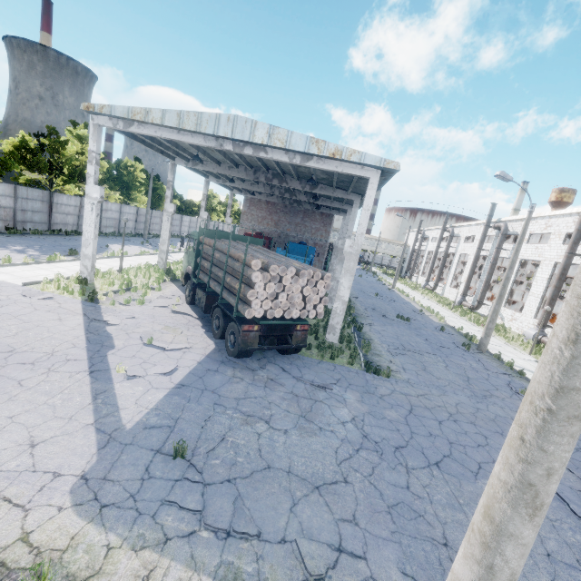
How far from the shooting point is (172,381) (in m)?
8.00

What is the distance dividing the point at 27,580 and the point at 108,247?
27.4m

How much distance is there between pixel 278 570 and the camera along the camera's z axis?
13.4 ft

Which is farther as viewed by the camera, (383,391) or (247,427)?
(383,391)

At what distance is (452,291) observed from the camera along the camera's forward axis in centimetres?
4206

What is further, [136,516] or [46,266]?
[46,266]

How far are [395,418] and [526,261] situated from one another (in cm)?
3073

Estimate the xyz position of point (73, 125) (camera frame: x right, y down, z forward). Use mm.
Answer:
(-23442, -17840, 31453)

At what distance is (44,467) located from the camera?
486cm

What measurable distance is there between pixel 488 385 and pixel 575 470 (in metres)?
5.03

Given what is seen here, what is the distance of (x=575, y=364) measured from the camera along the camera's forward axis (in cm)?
231

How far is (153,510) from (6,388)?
4752mm

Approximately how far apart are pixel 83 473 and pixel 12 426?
196cm

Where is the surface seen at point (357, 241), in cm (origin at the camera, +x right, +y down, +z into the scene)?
(298, -217, 1298)

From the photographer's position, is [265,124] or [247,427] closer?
[247,427]

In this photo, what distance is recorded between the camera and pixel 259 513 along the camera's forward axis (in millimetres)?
4852

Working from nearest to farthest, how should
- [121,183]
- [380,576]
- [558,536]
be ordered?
1. [380,576]
2. [558,536]
3. [121,183]

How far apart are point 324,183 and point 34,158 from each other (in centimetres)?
2641

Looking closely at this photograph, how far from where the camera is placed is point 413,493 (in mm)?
5957

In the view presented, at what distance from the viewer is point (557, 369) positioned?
7.85 feet

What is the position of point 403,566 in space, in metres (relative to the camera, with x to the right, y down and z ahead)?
(1.75, 4.28, 4.50)

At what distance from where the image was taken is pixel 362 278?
47031 mm

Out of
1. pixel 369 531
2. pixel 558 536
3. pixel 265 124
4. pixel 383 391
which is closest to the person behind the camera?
pixel 369 531
